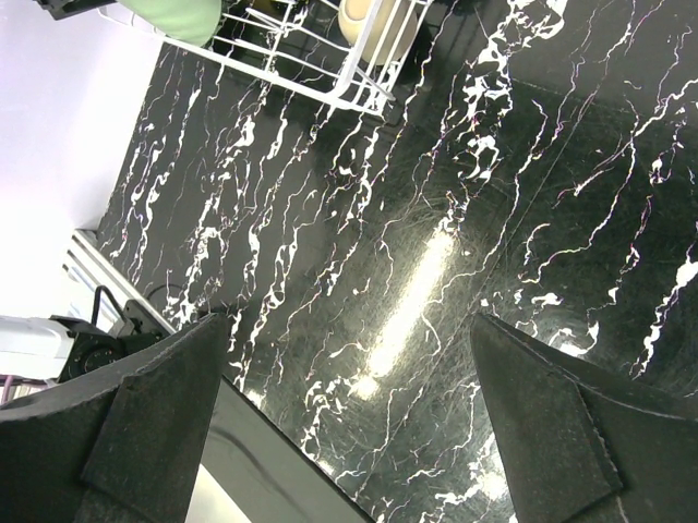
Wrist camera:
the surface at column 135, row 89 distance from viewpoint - 67 centimetres.
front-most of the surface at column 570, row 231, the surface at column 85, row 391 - The surface at column 85, row 391.
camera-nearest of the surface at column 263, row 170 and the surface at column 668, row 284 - The surface at column 668, row 284.
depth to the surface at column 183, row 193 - 61 centimetres.
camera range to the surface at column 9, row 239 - 68 centimetres.
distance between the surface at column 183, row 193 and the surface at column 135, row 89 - 21 centimetres.
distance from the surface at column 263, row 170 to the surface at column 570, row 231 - 35 centimetres.
